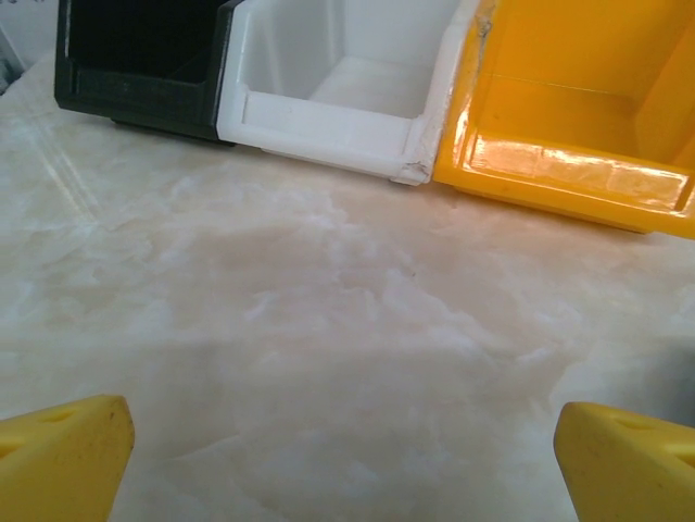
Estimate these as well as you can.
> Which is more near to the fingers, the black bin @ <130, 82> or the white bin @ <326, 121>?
The white bin.
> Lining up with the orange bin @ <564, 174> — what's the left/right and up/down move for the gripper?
101 millimeters to the right; 24 millimeters up.
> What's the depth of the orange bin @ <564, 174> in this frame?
194 millimeters.
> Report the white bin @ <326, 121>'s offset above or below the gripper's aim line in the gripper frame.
41 millimeters up.
